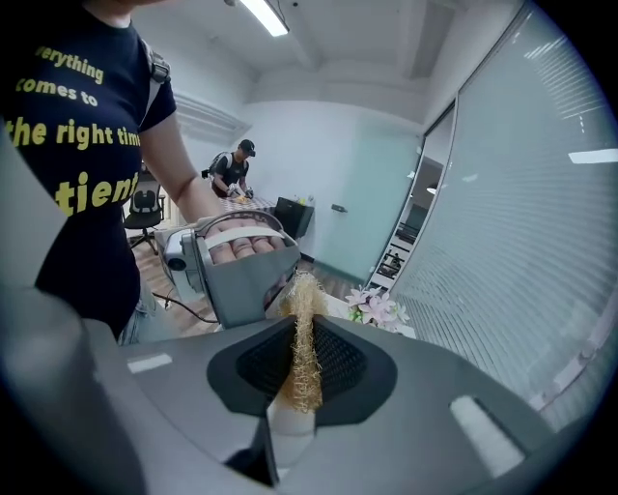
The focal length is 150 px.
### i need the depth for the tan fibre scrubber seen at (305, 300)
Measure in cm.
I'd say 10.3 cm.

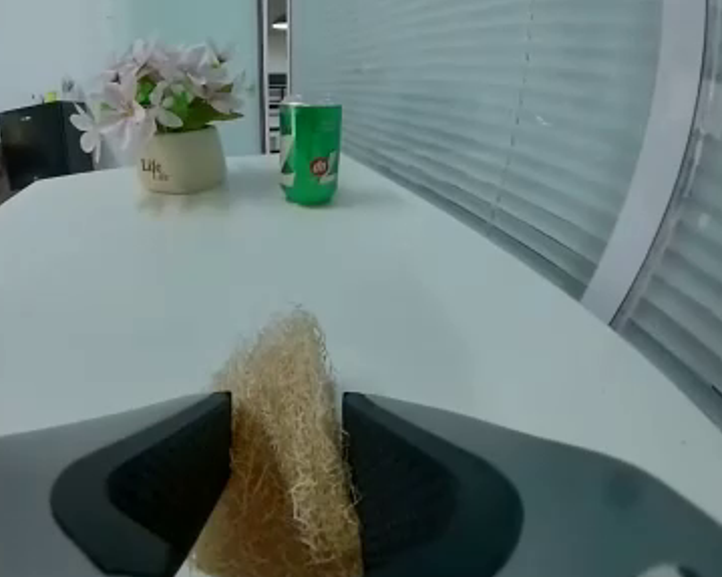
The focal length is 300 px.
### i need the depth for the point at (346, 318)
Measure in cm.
I'd say 18.8 cm.

